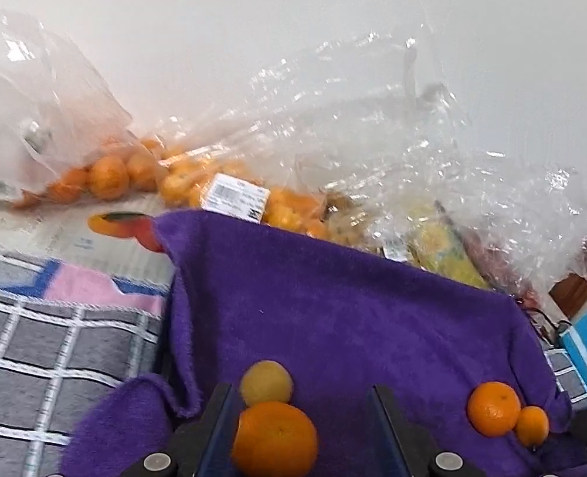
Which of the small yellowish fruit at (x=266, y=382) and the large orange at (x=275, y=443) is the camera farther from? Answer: the small yellowish fruit
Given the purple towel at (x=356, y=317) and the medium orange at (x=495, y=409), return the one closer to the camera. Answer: the medium orange
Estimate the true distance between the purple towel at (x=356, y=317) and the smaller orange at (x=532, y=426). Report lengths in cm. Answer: 16.9 cm
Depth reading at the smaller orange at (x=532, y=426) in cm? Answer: 20.2 cm
